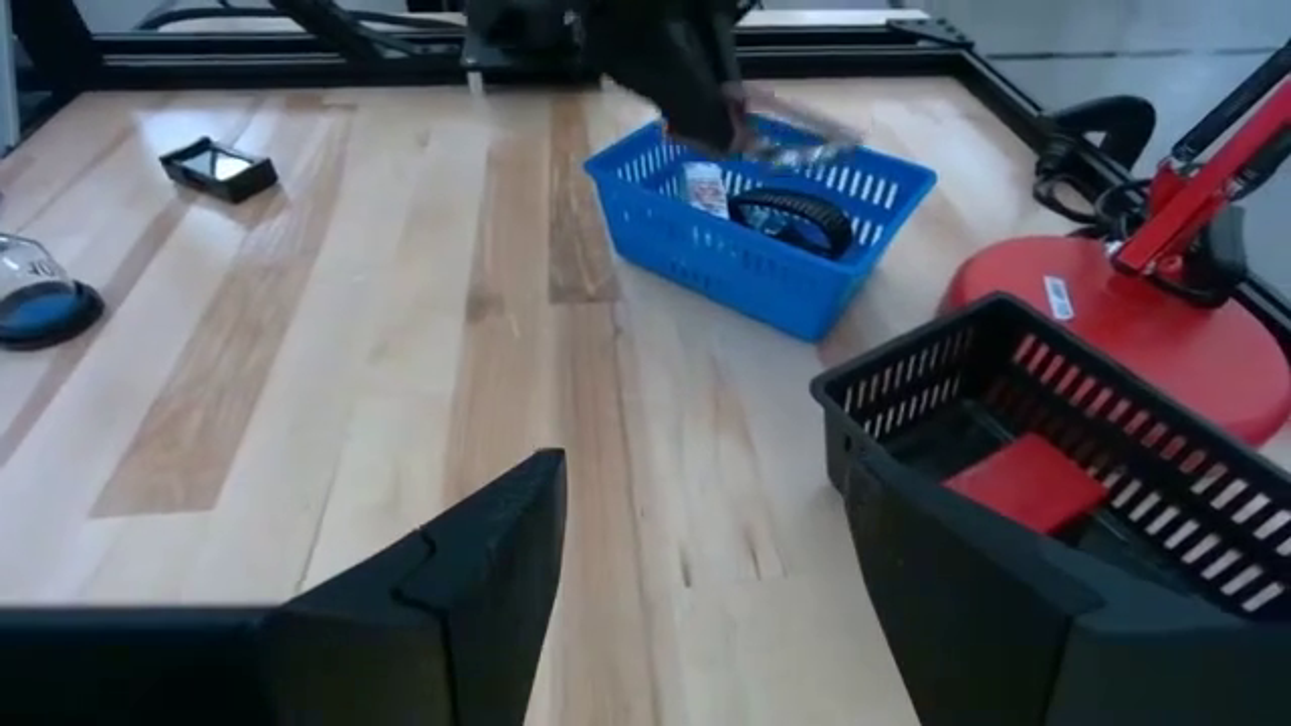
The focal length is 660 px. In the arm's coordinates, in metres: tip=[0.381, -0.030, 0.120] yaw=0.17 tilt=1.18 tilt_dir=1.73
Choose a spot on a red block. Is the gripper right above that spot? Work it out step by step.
Red block: pixel (1039, 485)
Going straight down, the gripper lands: below the picture
Gap right in the picture ~ 0.142 m
Gap up in the picture ~ 0.084 m
Picture right, in the arm's axes = (cos(yaw), sin(yaw)) = (cos(0.17), sin(0.17)) = (0.986, 0.169)
Picture up, in the arm's axes = (-sin(yaw), cos(yaw)) = (-0.169, 0.986)
Move = gap right * picture right + gap up * picture up = 0.142 * (0.986, 0.169) + 0.084 * (-0.169, 0.986) = (0.126, 0.107) m
New position = tip + move = (0.381, -0.030) + (0.126, 0.107) = (0.507, 0.077) m
Length of the move = sqrt(0.126**2 + 0.107**2) = 0.165 m
Lined up (within 0.02 m)? 0.165 >= 0.02, so no
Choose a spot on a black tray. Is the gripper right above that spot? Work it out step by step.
Black tray: pixel (908, 404)
Going straight down, the gripper lands: below the picture
Gap right in the picture ~ 0.103 m
Gap up in the picture ~ 0.124 m
Picture right, in the arm's axes = (cos(yaw), sin(yaw)) = (cos(0.17), sin(0.17)) = (0.986, 0.169)
Picture up, in the arm's axes = (-sin(yaw), cos(yaw)) = (-0.169, 0.986)
Move = gap right * picture right + gap up * picture up = 0.103 * (0.986, 0.169) + 0.124 * (-0.169, 0.986) = (0.081, 0.140) m
New position = tip + move = (0.381, -0.030) + (0.081, 0.140) = (0.462, 0.110) m
Length of the move = sqrt(0.081**2 + 0.140**2) = 0.162 m
Lined up (within 0.02 m)? 0.162 >= 0.02, so no
